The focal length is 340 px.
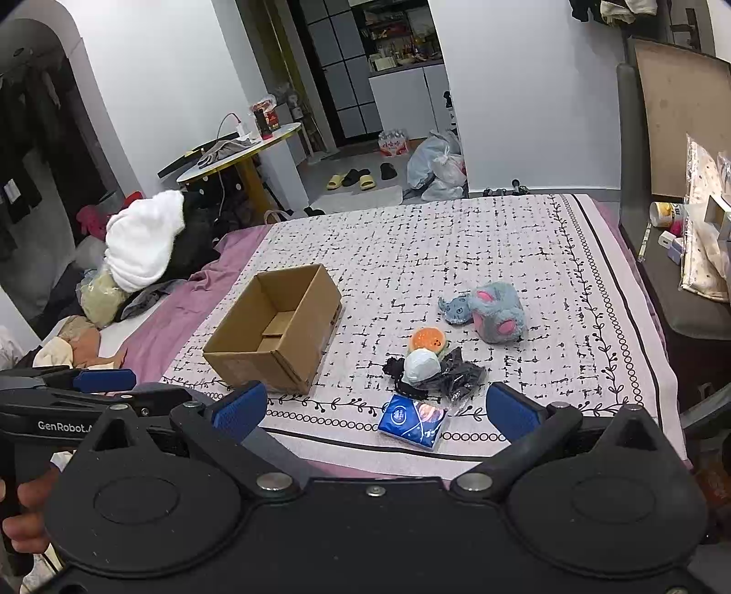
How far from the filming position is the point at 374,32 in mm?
2494

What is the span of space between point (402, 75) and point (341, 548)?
306.1 cm

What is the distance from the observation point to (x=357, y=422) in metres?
0.436

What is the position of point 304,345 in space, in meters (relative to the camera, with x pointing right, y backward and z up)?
(-0.102, -0.484, -0.063)

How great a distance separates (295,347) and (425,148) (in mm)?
1786

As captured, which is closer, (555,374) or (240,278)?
(555,374)

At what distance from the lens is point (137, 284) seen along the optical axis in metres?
0.876

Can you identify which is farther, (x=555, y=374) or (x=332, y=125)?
(x=332, y=125)

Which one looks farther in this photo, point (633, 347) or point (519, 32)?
point (519, 32)

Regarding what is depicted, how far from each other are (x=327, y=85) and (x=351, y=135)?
0.635 m

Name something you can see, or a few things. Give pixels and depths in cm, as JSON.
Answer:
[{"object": "blue tissue pack", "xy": [413, 420], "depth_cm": 39.4}, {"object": "orange round toy", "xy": [427, 339], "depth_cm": 47.6}, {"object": "grey-and-pink plush", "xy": [497, 311], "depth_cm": 44.5}]

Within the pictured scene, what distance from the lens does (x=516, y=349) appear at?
461 millimetres

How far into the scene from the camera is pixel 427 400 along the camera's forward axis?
0.439 m

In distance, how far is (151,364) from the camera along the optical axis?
2.184ft

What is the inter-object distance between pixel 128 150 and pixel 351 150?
232.6 cm

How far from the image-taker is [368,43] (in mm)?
2600

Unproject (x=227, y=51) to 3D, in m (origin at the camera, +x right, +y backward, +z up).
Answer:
(-0.862, -1.452, 1.460)

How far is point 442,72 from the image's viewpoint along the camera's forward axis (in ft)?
7.529
